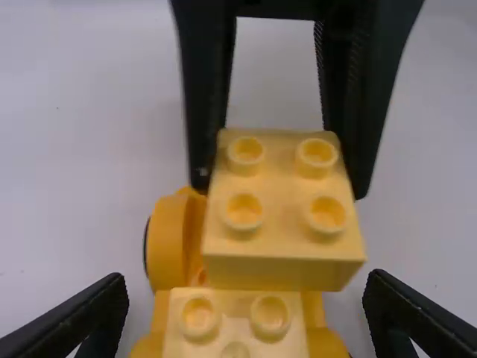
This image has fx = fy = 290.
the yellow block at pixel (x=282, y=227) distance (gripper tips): 42 millimetres.
